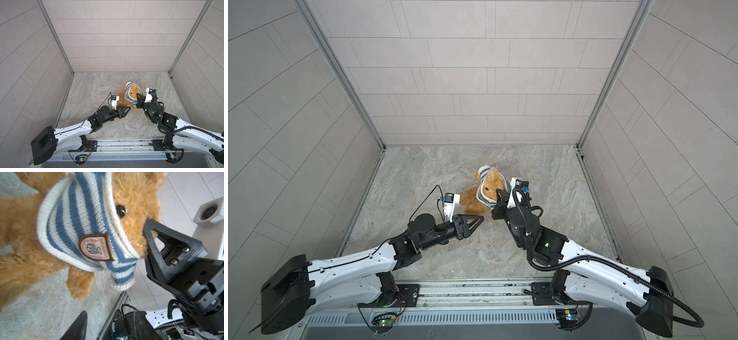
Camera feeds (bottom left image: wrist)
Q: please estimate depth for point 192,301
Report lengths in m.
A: 0.099
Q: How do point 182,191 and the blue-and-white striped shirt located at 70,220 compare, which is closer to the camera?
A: blue-and-white striped shirt located at 70,220
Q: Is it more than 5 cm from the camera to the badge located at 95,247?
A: Yes
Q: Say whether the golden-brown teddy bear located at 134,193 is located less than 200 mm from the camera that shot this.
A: Yes
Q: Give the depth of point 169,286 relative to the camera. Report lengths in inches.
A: 4.6
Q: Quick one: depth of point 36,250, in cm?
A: 10.3
